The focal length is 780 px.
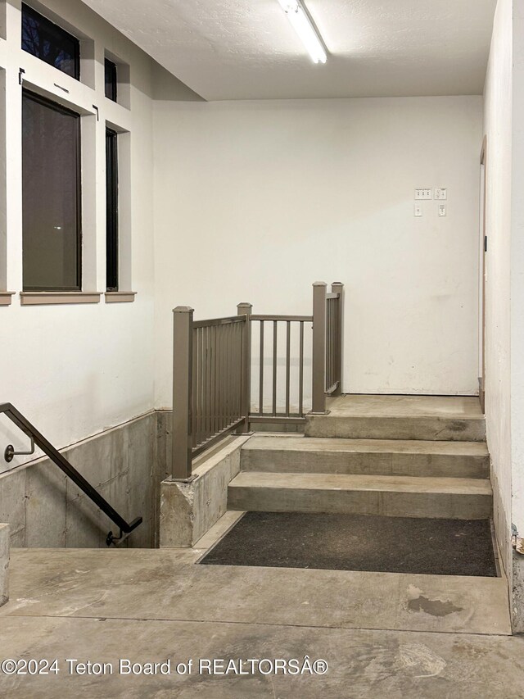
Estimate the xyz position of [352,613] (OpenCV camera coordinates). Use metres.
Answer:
(0.37, 1.08, 3.19)

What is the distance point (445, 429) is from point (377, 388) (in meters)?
1.43

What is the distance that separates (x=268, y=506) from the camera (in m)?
4.83

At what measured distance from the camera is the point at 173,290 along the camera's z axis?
720cm

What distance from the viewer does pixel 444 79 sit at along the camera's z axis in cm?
618

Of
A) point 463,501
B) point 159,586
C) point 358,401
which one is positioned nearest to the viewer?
point 159,586

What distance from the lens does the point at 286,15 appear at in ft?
15.5

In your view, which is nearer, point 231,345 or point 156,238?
point 231,345

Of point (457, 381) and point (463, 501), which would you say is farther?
point (457, 381)

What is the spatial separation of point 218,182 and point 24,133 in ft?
7.83

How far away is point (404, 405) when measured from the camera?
6230 millimetres

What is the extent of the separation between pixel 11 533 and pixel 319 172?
408cm

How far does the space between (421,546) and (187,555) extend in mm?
1232

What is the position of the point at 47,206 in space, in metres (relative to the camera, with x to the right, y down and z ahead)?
(-1.47, -0.98, 5.35)

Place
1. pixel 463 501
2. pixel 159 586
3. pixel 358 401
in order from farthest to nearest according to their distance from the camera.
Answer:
pixel 358 401 → pixel 463 501 → pixel 159 586

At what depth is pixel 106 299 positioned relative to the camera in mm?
6109

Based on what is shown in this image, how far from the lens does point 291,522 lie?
15.1 feet

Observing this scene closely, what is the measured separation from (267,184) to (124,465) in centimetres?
277

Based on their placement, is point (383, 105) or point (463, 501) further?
point (383, 105)

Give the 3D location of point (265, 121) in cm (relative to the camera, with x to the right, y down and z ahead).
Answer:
(3, -203, 698)

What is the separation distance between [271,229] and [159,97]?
1590mm

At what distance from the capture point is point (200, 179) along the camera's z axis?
7.12 metres

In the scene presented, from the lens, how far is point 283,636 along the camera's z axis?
2.96 m
